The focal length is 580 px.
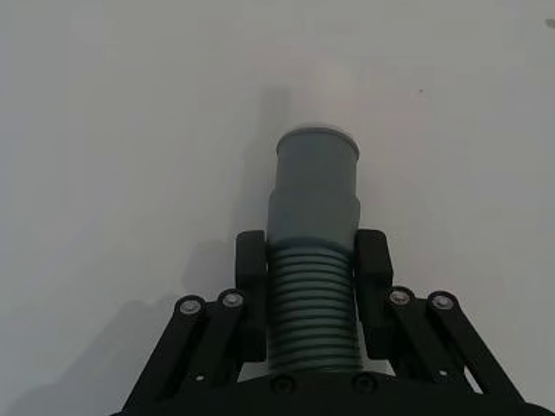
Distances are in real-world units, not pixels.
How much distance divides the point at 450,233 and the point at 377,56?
0.259ft

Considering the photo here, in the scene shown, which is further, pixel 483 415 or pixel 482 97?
pixel 482 97

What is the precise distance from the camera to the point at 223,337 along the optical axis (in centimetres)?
14.7

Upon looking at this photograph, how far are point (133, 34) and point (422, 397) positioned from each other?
0.172m

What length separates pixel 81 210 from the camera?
187mm

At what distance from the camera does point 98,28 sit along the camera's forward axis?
223mm

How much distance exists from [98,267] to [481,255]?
0.394 feet

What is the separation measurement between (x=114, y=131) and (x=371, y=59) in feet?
0.329

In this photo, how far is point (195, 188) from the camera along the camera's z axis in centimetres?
19.4

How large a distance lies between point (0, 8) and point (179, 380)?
0.170 meters

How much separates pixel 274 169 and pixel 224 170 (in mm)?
17

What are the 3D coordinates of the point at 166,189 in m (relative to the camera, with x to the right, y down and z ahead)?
(-0.037, -0.006, 0.192)

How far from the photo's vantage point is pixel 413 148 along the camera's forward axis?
0.202 metres

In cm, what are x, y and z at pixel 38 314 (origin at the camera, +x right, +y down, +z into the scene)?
(-7.0, 3.1, 17.2)

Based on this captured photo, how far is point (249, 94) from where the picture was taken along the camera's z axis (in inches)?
8.34

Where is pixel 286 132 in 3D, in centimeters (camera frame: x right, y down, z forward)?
(0.3, -2.7, 20.5)

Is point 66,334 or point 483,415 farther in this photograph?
point 66,334

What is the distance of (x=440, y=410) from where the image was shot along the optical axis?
0.370ft

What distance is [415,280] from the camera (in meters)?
0.177

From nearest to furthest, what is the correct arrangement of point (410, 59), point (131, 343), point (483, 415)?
point (483, 415) < point (131, 343) < point (410, 59)

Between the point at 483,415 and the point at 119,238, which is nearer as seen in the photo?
the point at 483,415

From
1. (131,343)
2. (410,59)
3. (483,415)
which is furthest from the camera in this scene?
(410,59)

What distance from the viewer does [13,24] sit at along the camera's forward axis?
0.728 ft
